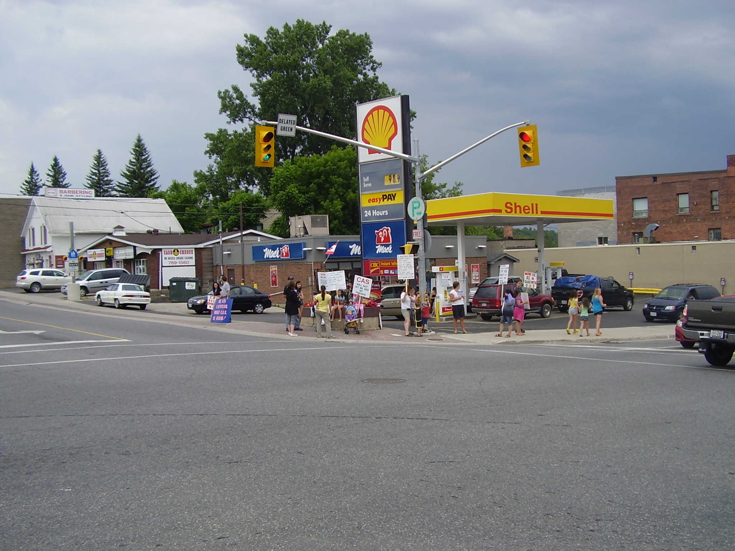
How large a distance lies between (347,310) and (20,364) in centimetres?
1194

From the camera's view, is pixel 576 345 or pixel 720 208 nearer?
pixel 576 345

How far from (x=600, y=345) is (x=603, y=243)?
51.6 meters

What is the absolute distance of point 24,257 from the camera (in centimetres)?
6662

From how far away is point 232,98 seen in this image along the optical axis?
69.0 metres

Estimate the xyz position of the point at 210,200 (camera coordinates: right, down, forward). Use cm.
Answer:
(-1781, -849, 7494)

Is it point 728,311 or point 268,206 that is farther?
point 268,206

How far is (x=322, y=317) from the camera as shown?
23.0 metres

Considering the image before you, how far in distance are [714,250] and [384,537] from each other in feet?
163

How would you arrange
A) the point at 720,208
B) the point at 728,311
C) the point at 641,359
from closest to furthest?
the point at 728,311 → the point at 641,359 → the point at 720,208

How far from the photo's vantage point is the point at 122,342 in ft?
65.2

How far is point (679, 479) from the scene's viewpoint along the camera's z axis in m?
6.42

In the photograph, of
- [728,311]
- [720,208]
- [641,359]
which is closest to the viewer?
[728,311]

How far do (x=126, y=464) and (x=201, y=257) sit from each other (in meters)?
45.1

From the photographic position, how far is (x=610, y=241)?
69.7 metres

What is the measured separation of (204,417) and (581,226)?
224 ft

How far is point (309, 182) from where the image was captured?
58406mm

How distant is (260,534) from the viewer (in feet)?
16.4

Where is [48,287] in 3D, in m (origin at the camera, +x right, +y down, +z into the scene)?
(-23.63, 0.92, 48.91)

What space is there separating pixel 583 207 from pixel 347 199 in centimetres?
2586

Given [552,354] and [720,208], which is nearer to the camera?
[552,354]

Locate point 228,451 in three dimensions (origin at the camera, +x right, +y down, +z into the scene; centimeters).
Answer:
(-154, 195, 733)

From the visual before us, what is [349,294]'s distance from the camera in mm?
33000
